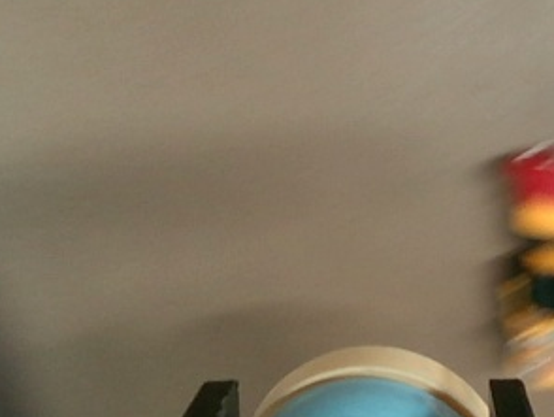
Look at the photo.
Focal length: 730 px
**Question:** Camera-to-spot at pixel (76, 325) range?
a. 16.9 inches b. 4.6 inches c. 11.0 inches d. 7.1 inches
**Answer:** c. 11.0 inches

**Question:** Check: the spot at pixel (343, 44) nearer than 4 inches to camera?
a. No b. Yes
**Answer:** a. No

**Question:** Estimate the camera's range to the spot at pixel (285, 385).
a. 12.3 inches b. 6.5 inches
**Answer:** b. 6.5 inches

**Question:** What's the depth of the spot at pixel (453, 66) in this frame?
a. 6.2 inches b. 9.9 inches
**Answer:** b. 9.9 inches

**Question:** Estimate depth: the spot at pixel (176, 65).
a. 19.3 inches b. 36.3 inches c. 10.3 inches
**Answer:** c. 10.3 inches

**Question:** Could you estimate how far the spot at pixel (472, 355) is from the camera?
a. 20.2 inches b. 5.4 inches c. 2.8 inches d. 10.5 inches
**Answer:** d. 10.5 inches

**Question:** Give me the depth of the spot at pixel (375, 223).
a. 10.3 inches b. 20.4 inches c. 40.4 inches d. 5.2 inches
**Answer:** a. 10.3 inches

